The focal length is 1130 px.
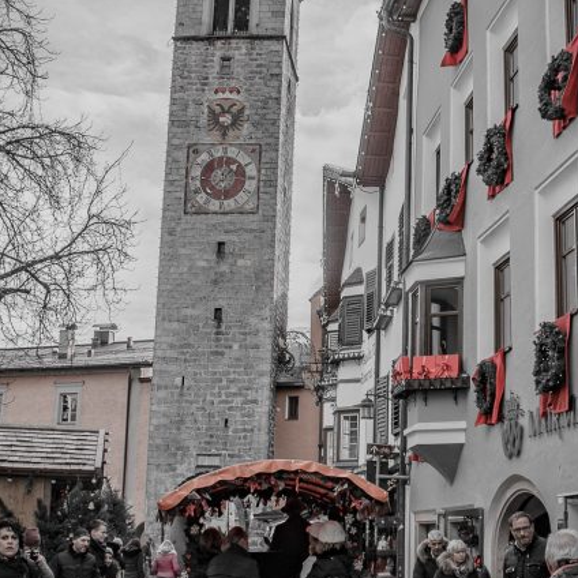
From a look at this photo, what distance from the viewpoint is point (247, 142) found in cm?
4694

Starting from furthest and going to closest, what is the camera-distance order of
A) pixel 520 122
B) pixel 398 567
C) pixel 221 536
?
pixel 398 567, pixel 520 122, pixel 221 536

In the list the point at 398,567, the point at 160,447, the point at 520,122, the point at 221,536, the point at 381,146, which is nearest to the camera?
the point at 221,536

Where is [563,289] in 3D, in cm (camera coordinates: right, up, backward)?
(348, -1, -1426)

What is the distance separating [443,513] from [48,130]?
29.9 feet

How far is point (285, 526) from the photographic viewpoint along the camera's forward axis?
43.8 ft

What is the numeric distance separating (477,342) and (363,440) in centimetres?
1645

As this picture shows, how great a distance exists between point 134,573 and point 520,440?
10.1 metres

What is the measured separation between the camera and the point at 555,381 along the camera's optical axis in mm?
13296

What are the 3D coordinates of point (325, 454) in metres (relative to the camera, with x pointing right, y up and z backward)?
(1.39, -6.36, -43.29)

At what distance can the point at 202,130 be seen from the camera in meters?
47.2

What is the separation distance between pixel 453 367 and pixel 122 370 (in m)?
37.0

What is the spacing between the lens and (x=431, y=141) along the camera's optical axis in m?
22.4

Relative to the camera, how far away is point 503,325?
1683cm

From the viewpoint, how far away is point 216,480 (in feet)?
39.2

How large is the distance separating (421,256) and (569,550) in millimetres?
12905

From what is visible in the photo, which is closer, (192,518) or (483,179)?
(192,518)

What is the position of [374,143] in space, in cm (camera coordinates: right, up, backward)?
(222, 378, -2933)

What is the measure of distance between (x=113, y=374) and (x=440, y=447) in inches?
1459

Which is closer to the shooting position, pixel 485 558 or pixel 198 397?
pixel 485 558

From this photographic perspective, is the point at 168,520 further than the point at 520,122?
No

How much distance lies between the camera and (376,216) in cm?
3153

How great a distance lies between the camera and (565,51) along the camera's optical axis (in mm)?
13631
